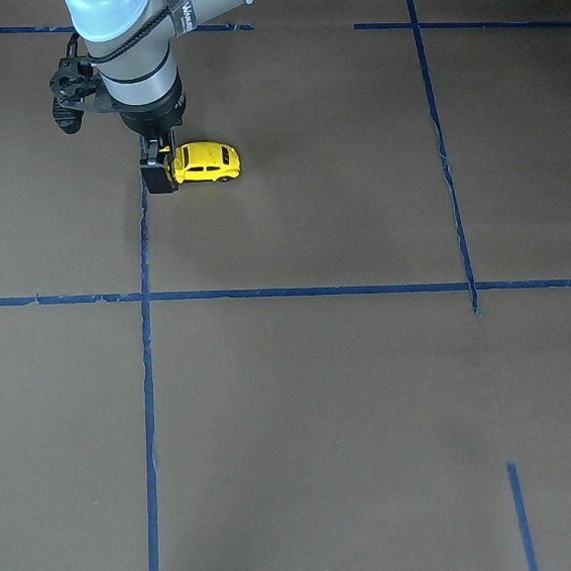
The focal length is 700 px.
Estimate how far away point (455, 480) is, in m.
0.759
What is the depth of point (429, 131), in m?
0.946
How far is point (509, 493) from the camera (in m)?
0.756
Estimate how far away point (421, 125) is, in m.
0.951
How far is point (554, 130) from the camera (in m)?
0.958
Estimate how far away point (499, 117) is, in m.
0.962
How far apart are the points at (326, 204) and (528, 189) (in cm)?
27.2
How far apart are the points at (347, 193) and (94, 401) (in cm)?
41.0
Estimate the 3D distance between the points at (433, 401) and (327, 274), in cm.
18.7
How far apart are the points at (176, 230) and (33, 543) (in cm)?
38.2
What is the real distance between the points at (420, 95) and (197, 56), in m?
0.316
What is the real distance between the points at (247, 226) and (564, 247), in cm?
40.3
